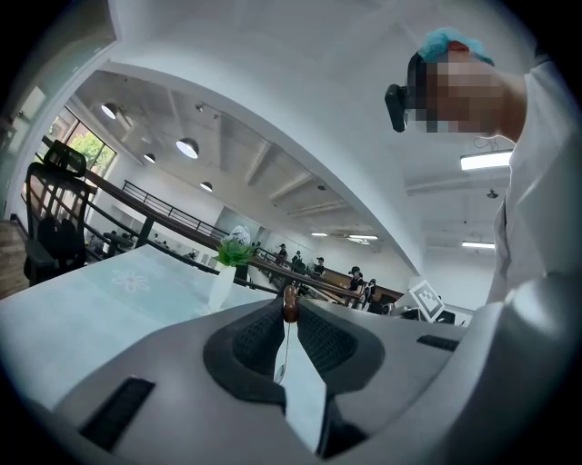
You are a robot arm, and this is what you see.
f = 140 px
**depth from camera for pixel (409, 242)
Use m. Just the number.**
2.64

**Depth of pixel (182, 143) from the viewer, in m? Just the number.**
1.93

**Would you say pixel (226, 135) sits under 8 m away from the camera?**
yes

**By what amount is pixel (273, 187) deeper than pixel (240, 151), in m? Just the number.**
1.51

